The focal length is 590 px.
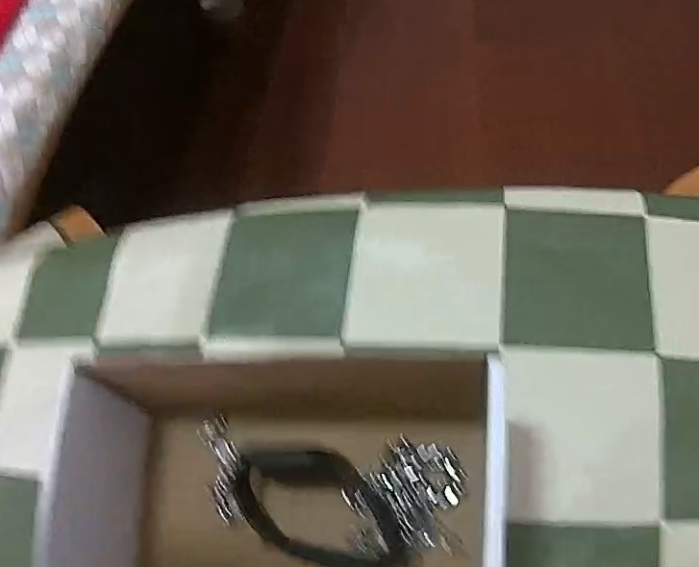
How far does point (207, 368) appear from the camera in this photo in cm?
22.9

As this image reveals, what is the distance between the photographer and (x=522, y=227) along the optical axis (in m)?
0.298

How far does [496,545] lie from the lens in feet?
0.539

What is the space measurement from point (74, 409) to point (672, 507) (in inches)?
10.37

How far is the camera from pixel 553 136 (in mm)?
883

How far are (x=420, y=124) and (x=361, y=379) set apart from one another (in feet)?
2.564

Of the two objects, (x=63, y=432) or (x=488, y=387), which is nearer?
(x=488, y=387)

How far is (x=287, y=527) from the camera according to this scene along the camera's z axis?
24.9 cm

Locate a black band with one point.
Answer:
[304, 503]

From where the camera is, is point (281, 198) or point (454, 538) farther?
point (281, 198)

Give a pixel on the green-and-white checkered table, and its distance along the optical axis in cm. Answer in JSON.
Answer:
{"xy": [575, 306], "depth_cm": 27.1}

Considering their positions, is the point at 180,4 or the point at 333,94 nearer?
the point at 333,94

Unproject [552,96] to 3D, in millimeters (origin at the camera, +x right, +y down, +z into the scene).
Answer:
(322, -328, 928)

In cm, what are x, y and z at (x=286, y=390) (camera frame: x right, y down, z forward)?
(-2.6, 4.3, 24.2)

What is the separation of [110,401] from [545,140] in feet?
2.614

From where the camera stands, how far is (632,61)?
94.8cm

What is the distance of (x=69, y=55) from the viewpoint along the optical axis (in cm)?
56.6

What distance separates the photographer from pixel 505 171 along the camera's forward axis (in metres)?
0.864

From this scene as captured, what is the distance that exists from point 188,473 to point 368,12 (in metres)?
1.081
